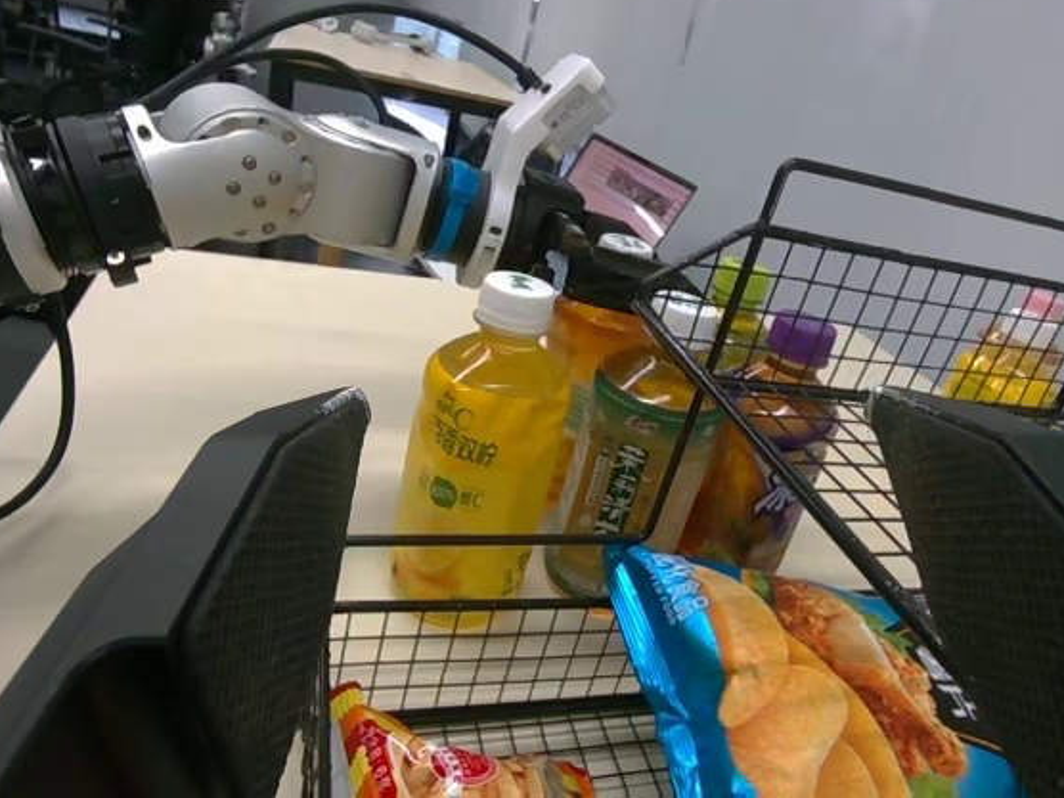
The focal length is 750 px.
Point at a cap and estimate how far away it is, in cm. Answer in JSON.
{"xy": [513, 299], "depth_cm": 29.4}
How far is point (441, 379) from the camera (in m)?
0.30
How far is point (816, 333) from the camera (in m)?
0.35
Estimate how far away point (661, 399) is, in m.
0.33
